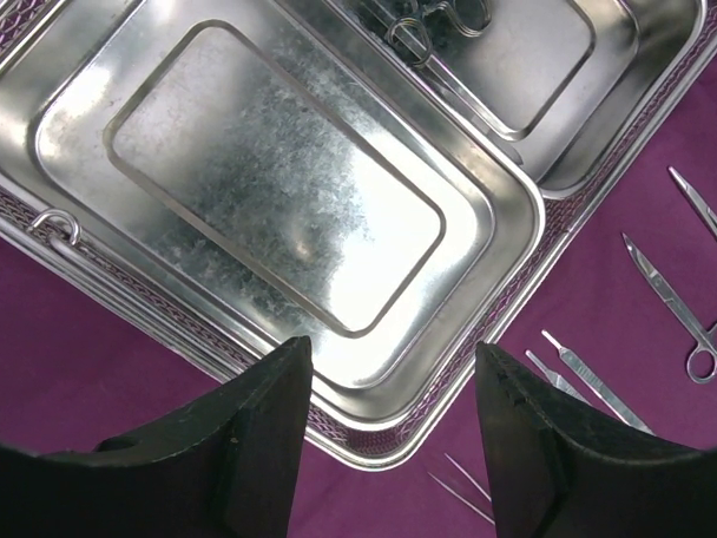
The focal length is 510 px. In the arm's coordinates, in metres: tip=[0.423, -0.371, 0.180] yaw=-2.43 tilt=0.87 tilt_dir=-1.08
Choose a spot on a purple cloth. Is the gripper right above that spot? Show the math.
Purple cloth: at (30, 371)
Where the gripper would land: (330, 308)
Gap right in the picture: about -0.157 m
Gap up in the picture: about -0.030 m
Picture right, in the arm's axes = (cos(yaw), sin(yaw)) = (cos(-2.43), sin(-2.43)) = (-0.757, -0.653)
Picture up, in the arm's axes = (-sin(yaw), cos(yaw)) = (0.653, -0.757)
Move = gap right * picture right + gap up * picture up = -0.157 * (-0.757, -0.653) + (-0.030) * (0.653, -0.757) = (0.099, 0.125) m
New position = tip + move = (0.423, -0.371) + (0.099, 0.125) = (0.522, -0.246) m
Length of the move = sqrt(0.099^2 + 0.125^2) = 0.159 m
Lined up (within 0.02 m)? 0.159 >= 0.02, so no
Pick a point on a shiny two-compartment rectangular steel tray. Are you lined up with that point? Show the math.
Shiny two-compartment rectangular steel tray: at (273, 185)
Where the gripper would land: (330, 308)
Gap right in the picture: about -0.032 m
Gap up in the picture: about 0.069 m
Picture right, in the arm's axes = (cos(yaw), sin(yaw)) = (cos(-2.43), sin(-2.43)) = (-0.757, -0.653)
Picture up, in the arm's axes = (-sin(yaw), cos(yaw)) = (0.653, -0.757)
Move = gap right * picture right + gap up * picture up = -0.032 * (-0.757, -0.653) + 0.069 * (0.653, -0.757) = (0.069, -0.031) m
New position = tip + move = (0.423, -0.371) + (0.069, -0.031) = (0.492, -0.402) m
Length of the move = sqrt(0.069^2 + (-0.031)^2) = 0.076 m
Lined up (within 0.02 m)? 0.076 >= 0.02, so no
